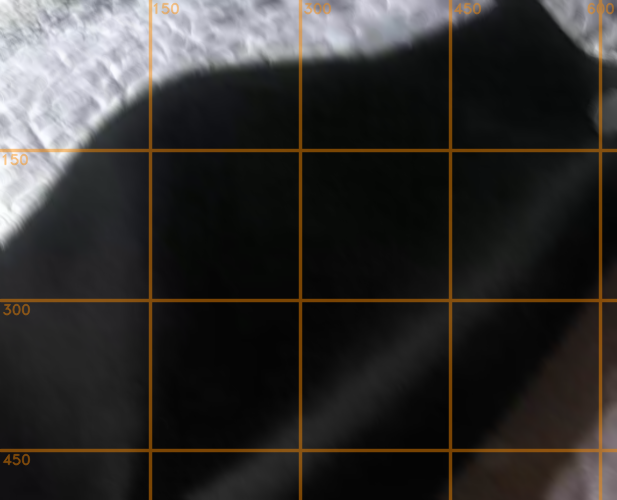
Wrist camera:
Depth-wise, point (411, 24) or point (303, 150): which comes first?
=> It looks like point (303, 150) is nearer.
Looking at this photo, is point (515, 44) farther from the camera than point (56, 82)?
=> no
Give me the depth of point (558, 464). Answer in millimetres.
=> Looks like 122 millimeters.
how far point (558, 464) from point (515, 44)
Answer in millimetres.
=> 168 millimeters or so.
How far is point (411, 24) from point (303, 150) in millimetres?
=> Roughly 179 millimeters.
